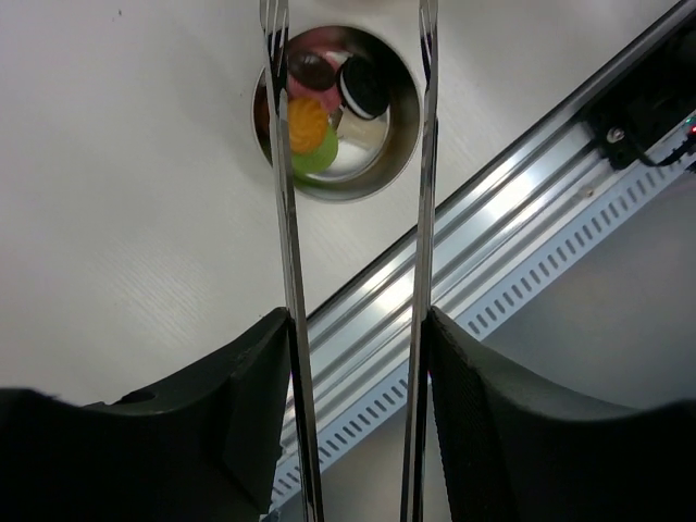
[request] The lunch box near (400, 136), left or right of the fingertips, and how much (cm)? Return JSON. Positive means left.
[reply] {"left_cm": -3.3}
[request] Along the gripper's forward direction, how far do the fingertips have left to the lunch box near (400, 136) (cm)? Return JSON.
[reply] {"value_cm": 20.2}
